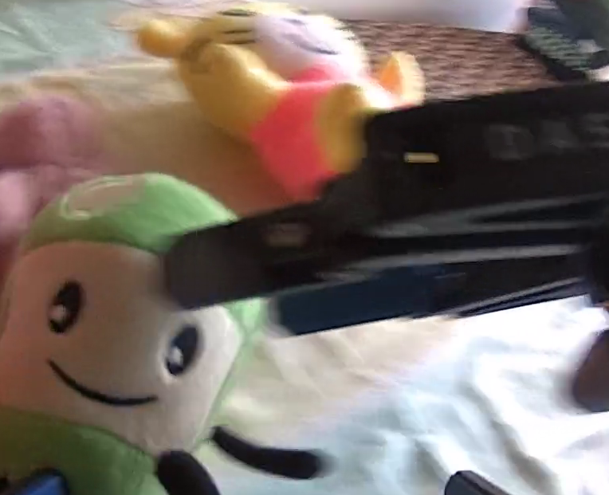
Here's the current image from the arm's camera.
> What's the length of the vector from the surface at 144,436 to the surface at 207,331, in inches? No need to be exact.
Estimated: 1 in.
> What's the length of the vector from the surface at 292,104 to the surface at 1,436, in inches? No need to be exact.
Estimated: 8 in.
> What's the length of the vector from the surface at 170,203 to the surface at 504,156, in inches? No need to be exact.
Estimated: 3 in.
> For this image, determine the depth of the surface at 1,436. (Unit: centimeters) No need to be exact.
Close to 13 cm.
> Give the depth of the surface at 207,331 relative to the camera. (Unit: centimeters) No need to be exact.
Looks like 14 cm.
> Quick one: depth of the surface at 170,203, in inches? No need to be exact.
6 in or so.
